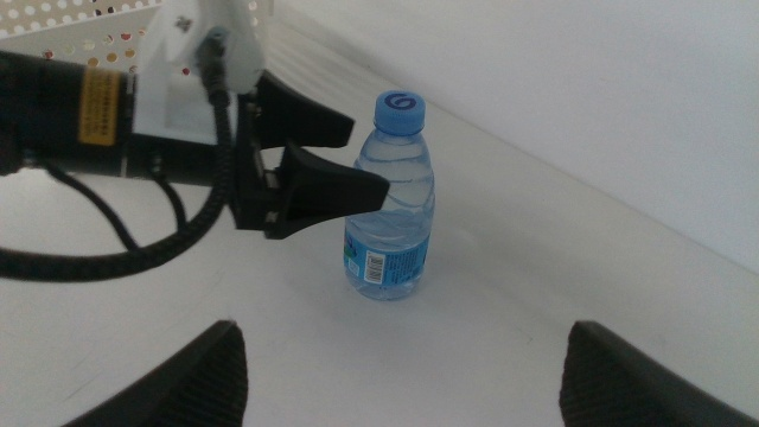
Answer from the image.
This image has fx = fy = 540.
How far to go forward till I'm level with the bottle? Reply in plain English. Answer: Around 0.239 meters forward.
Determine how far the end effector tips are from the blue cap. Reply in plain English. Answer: approx 0.226 meters
